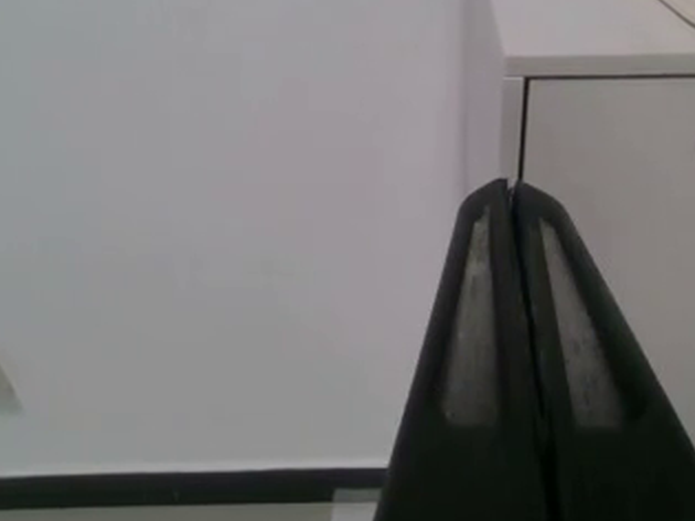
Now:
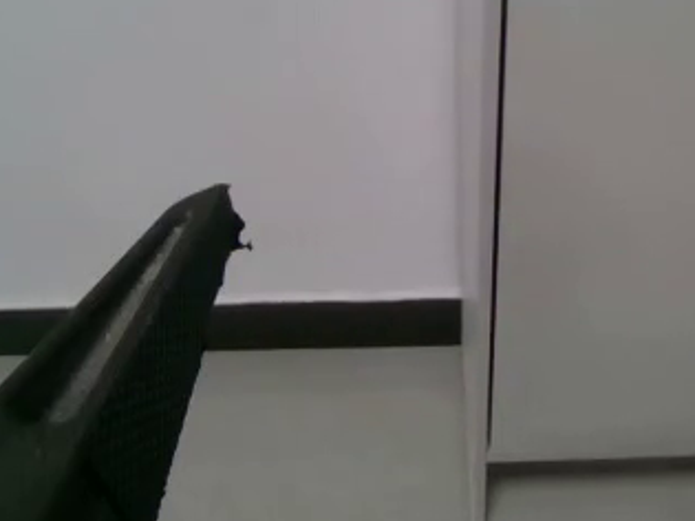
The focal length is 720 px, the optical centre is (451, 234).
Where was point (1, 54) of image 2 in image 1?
[61, 295]
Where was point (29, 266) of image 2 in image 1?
[77, 443]
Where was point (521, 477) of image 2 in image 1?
out of view
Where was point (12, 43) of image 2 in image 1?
[71, 287]
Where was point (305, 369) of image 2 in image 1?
out of view
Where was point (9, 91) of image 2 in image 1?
[67, 321]
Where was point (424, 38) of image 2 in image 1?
[433, 288]
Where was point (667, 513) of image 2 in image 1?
out of view
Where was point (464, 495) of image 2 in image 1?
out of view
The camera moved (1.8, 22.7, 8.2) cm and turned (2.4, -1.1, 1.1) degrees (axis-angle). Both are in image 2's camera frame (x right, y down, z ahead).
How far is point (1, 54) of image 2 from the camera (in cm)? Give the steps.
Match in image 1: (61, 295)
Lens distortion: small
With the camera's turn undone = (61, 295) rotated by (-2.4, 1.1, -1.1) degrees = (78, 332)
Shift in y = 332 - 54 = 278 px
Pixels from centre = 332 - 234 = 98 px
Depth = (focal length * move down - pixels from centre * move ahead) / shift = (720 * 22.7 - 98 * 8.2) / 278 = (16344 - 803.6) / 278 = 15540.4 / 278 = 55.9 cm
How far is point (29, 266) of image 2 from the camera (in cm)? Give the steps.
Match in image 1: (77, 443)
Lens distortion: small
With the camera's turn undone = (77, 443) rotated by (-2.4, 1.1, -1.1) degrees = (94, 481)
Shift in y = 481 - 266 = 215 px
Pixels from centre = 481 - 234 = 247 px
Depth = (focal length * move down - pixels from centre * move ahead) / shift = (720 * 22.7 - 247 * 8.2) / 215 = (16344 - 2025.4) / 215 = 14318.6 / 215 = 66.6 cm
